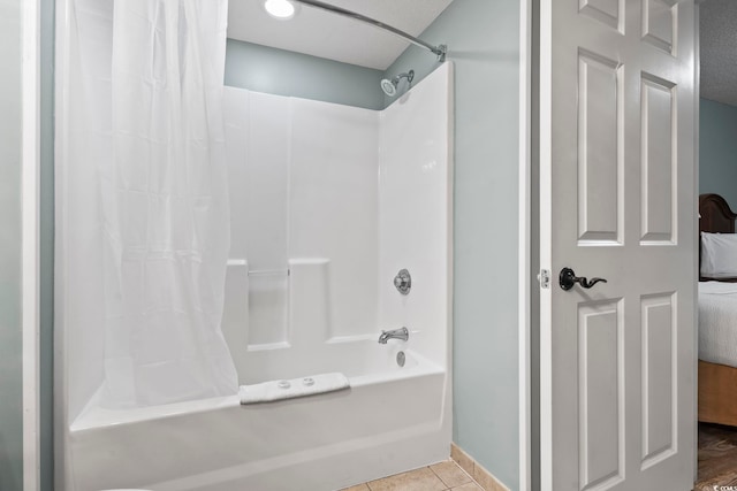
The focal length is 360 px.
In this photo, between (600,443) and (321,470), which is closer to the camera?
(600,443)

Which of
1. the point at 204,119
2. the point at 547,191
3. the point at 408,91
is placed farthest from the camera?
the point at 408,91

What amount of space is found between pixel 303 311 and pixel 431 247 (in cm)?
89

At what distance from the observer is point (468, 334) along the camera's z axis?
5.51 ft

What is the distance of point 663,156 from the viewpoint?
1393 millimetres

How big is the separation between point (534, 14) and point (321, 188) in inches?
56.6

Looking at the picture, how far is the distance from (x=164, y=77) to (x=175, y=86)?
0.15ft

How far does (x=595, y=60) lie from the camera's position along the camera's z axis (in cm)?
124

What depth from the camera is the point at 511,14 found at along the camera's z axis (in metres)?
1.46

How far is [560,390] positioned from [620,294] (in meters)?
0.41

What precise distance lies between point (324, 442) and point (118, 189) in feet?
4.04

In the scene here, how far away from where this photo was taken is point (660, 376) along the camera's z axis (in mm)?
1372

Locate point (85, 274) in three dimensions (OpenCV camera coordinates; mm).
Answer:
(-941, 96, 1210)

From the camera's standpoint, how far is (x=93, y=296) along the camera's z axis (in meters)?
1.22

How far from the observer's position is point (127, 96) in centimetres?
123

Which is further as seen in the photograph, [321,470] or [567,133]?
[321,470]

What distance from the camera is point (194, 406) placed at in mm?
1322

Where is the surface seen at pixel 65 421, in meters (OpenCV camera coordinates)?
(-0.98, 0.57, 1.17)

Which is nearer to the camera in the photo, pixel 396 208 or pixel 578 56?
pixel 578 56

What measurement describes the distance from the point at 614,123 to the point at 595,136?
119 millimetres

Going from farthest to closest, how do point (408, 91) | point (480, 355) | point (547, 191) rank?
point (408, 91), point (480, 355), point (547, 191)

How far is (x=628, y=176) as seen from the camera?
50.8 inches

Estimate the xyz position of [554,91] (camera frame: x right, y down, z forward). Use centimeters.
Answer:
(58, -48, 113)
